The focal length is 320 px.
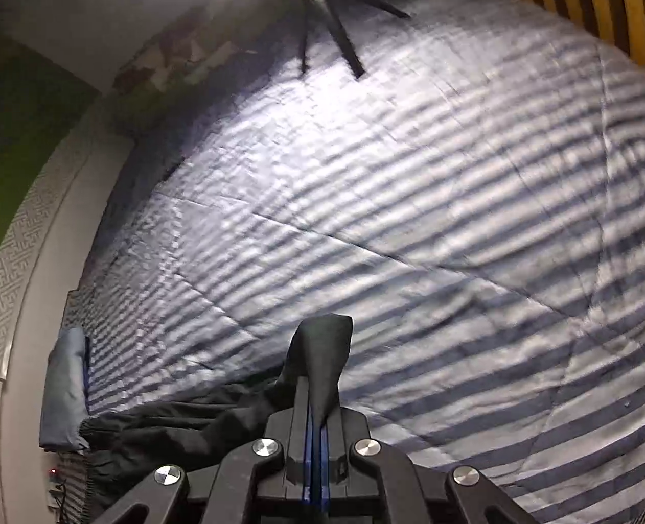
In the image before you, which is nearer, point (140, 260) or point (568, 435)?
point (568, 435)

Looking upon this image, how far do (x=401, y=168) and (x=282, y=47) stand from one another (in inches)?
23.08

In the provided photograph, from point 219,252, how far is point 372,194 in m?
0.19

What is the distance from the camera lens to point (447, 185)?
0.22 meters

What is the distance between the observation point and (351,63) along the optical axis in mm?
342

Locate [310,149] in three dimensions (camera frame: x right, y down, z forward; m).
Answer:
(-0.013, -0.126, 0.335)

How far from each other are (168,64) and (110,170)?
0.60 meters

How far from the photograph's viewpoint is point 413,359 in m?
0.18

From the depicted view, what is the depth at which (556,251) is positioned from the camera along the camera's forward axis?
15.5cm

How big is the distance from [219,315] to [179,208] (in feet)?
0.90

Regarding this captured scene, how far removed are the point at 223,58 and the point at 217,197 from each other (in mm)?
908

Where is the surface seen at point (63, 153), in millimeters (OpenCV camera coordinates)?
(-1101, -516, 958)

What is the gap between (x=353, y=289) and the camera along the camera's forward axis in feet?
0.75

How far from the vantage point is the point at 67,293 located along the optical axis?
873 mm

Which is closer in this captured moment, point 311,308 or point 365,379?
point 365,379

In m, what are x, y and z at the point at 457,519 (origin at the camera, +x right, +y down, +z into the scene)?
(0.031, 0.055, 0.047)

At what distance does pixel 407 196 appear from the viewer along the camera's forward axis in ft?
0.77

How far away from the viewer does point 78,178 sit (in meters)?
1.03

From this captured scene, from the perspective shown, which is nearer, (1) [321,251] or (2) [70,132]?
(1) [321,251]

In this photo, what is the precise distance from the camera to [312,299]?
246mm

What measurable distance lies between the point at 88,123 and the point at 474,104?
5.415ft

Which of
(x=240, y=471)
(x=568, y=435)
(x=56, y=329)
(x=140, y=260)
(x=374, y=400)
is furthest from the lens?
(x=56, y=329)

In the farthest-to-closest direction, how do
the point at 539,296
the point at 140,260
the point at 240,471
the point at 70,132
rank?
the point at 70,132
the point at 140,260
the point at 539,296
the point at 240,471
